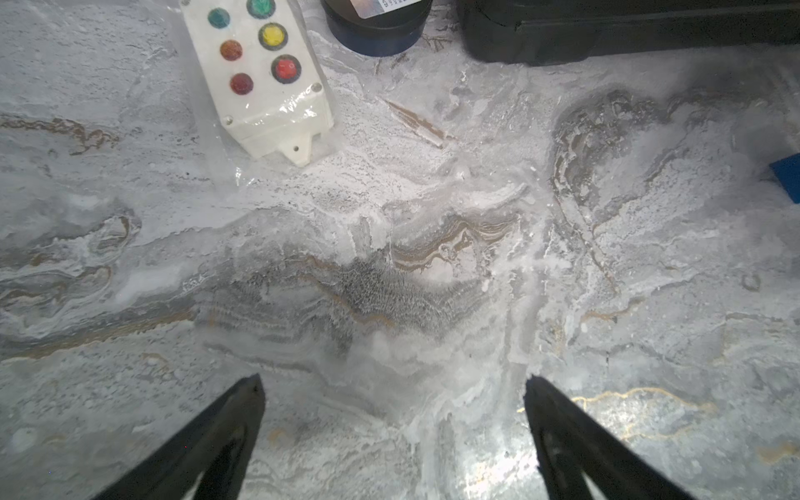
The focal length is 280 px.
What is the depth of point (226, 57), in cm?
15.2
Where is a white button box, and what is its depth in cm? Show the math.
Pixel: (259, 78)
Edges: (210, 94), (313, 54)
Span in the image = sqrt((313 - 210)^2 + (94 - 54)^2) = 110 px
Physical span ≈ 5.9 cm
Distance from the camera = focal length * physical span / span in the image = 280 * 5.9 / 110 = 15.0 cm
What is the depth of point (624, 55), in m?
0.222
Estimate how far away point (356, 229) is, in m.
0.173
